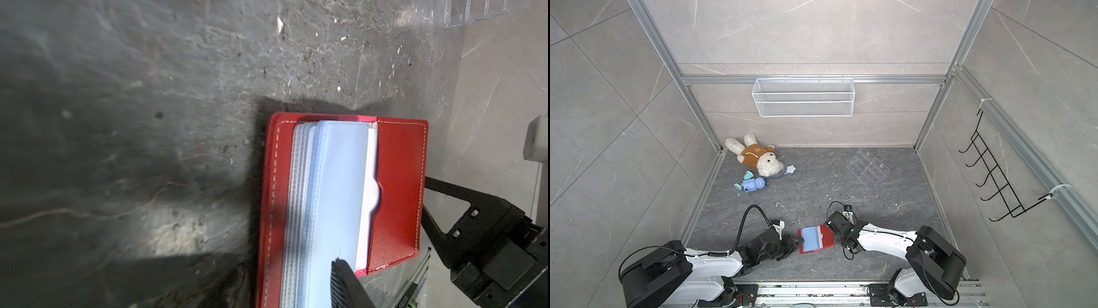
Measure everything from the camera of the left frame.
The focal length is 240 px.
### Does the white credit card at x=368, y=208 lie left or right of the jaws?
right

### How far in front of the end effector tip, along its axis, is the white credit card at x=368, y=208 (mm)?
48

